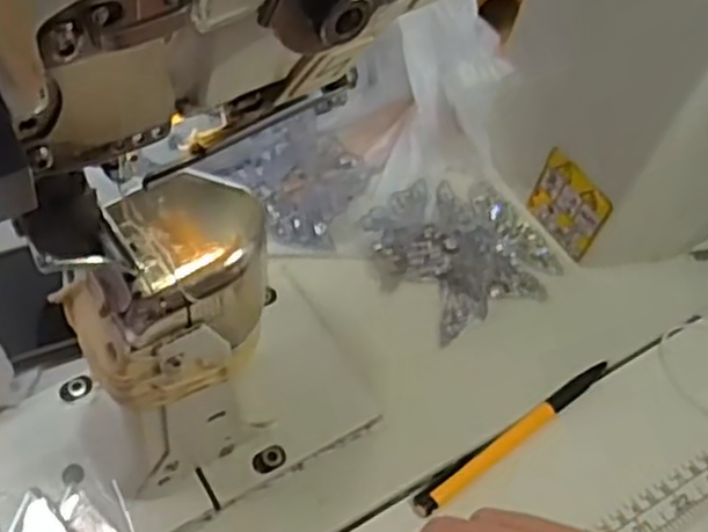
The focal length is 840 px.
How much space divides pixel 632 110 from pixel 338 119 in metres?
0.176

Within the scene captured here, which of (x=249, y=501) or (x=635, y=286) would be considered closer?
(x=249, y=501)

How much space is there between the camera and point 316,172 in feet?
1.716

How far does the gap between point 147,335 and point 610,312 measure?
0.317 meters

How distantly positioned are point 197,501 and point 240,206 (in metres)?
0.181

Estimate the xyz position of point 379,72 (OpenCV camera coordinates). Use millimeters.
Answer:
(16, -124, 546)

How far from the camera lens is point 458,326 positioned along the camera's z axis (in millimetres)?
482

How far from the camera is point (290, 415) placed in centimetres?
44.6

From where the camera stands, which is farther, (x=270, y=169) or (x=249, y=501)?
(x=270, y=169)

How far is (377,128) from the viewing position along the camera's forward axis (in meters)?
0.549

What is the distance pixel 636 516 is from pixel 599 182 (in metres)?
0.176

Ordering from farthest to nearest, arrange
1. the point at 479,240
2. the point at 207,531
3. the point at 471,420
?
the point at 479,240 → the point at 471,420 → the point at 207,531

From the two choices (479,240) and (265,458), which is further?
(479,240)

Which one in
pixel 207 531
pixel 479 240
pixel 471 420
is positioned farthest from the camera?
pixel 479 240

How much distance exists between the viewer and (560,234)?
20.53 inches

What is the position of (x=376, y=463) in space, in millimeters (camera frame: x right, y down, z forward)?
(11, 104, 443)

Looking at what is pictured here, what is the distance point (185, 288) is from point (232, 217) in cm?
3.3

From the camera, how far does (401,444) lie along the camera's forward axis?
0.449 metres

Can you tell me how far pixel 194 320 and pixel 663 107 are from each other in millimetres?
253

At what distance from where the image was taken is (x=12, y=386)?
0.426 meters

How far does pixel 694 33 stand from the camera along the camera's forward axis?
1.232 ft

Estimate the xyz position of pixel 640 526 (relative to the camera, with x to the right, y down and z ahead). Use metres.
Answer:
(0.141, 0.130, 0.430)

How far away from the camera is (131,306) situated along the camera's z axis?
0.286 m
